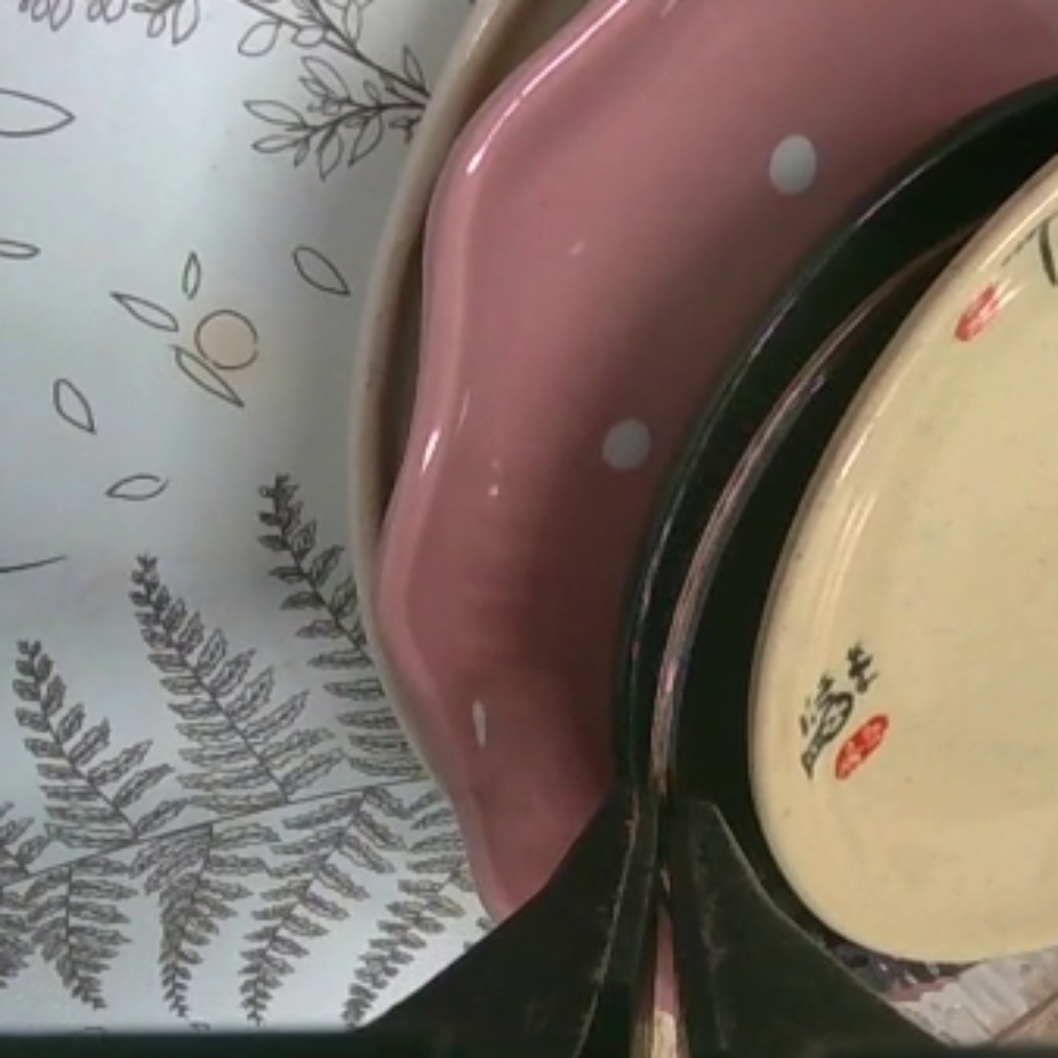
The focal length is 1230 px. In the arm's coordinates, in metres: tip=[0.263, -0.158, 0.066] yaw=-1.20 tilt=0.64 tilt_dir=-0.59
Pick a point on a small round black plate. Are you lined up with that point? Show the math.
Small round black plate: pixel (662, 574)
Going straight down, the gripper lands at: (600, 763)
Error right in the picture ≈ 0.010 m
Error up in the picture ≈ 0.025 m
Picture right, in the arm's axes = (cos(yaw), sin(yaw)) = (cos(-1.20), sin(-1.20)) = (0.362, -0.932)
Picture up, in the arm's axes = (-sin(yaw), cos(yaw)) = (0.932, 0.362)
Move = error right × picture right + error up × picture up = 0.010 × (0.362, -0.932) + 0.025 × (0.932, 0.362) = (0.027, 0.000) m
New position = tip + move = (0.263, -0.158) + (0.027, 0.000) = (0.290, -0.158) m
Distance to move = √(0.027² + 0.000²) = 0.027 m
Lined up (within 0.02 m)? 0.027 ≥ 0.02, so no
